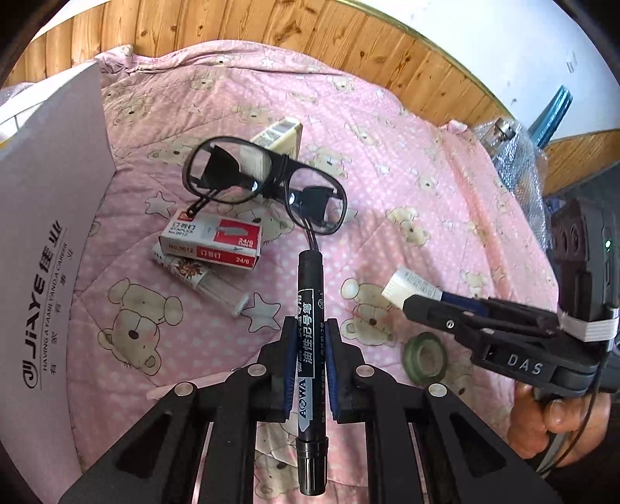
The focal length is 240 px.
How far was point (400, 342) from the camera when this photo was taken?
182 mm

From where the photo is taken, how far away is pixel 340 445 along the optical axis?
0.125 meters

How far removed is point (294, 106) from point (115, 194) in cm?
29.2

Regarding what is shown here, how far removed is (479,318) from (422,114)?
2.179 feet

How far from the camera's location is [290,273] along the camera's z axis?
18.1cm

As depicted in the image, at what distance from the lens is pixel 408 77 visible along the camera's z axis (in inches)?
16.67

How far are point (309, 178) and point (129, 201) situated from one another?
181 mm

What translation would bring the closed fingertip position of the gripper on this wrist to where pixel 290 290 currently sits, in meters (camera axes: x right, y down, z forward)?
(-0.014, -0.014, 0.044)

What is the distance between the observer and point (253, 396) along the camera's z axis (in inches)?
2.68

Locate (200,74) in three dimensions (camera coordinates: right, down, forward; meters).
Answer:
(-0.186, -0.320, 0.276)

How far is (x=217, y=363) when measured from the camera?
132 millimetres

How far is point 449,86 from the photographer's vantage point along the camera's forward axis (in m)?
0.436

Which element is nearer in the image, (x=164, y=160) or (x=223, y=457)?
(x=223, y=457)

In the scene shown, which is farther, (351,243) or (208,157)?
(351,243)

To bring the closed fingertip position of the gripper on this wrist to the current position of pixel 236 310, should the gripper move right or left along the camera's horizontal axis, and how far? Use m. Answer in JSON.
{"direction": "left", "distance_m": 0.049}

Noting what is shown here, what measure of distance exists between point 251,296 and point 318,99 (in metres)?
0.374

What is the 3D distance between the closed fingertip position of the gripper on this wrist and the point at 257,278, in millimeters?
59

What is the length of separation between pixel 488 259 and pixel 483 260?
16 mm

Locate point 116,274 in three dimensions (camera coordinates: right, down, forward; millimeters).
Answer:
(-139, 9, 129)

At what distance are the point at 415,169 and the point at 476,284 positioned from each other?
0.209m

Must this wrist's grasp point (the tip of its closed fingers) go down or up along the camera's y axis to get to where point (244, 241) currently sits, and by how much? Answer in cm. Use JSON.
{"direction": "up", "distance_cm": 4.9}

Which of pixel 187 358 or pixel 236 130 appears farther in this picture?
pixel 236 130

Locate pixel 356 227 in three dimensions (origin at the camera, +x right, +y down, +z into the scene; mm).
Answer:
(45, -34, 228)

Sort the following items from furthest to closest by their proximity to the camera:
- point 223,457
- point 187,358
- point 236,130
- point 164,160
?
1. point 236,130
2. point 164,160
3. point 187,358
4. point 223,457

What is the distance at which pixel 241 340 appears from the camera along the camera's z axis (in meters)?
0.145

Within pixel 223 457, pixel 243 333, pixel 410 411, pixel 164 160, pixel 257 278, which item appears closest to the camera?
pixel 223 457

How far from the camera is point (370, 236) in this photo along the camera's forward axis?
8.99 inches
